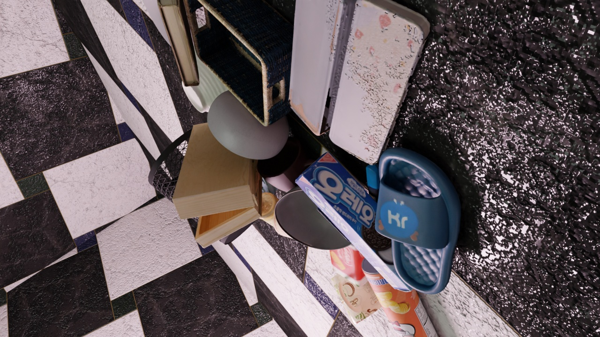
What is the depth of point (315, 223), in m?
0.70
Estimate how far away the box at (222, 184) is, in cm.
78.8
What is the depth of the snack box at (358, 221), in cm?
62.7
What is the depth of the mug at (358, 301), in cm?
84.1
